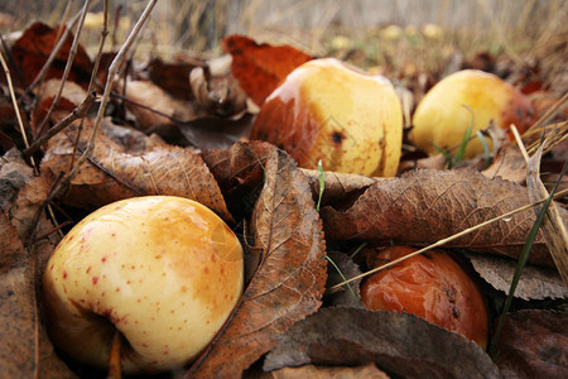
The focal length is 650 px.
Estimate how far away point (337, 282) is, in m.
0.236
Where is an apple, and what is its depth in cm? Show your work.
Position in the image: (142, 282)
Opposite edges: (48, 320), (240, 246)
Size in the image = √((240 - 48)² + (320 - 246)²) = 206 px
True size ≈ 6.6 cm
Distance = focal length · true size / size in the image = 650 · 6.6 / 206 = 20.8 cm
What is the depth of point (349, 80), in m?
0.305
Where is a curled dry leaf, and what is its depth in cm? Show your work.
Position in the image: (130, 173)
Opposite edges: (44, 158), (218, 188)
Size in the image = √((218 - 44)² + (188 - 158)²) = 177 px
True size ≈ 6.8 cm
Distance = focal length · true size / size in the image = 650 · 6.8 / 177 = 25.0 cm
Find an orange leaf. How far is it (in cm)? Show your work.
Position in the image: (261, 65)
Opposite edges: (224, 48), (309, 60)
Size in the image = √((309 - 224)² + (60 - 48)²) = 86 px
True size ≈ 5.0 cm
Distance = focal length · true size / size in the image = 650 · 5.0 / 86 = 37.8 cm
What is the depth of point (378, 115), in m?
0.305
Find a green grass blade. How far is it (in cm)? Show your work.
Position in the image: (465, 138)
Opposite edges: (457, 162), (472, 110)
Size in the image = √((472 - 457)² + (162 - 110)²) = 54 px
True size ≈ 2.9 cm
Distance = focal length · true size / size in the image = 650 · 2.9 / 54 = 34.9 cm
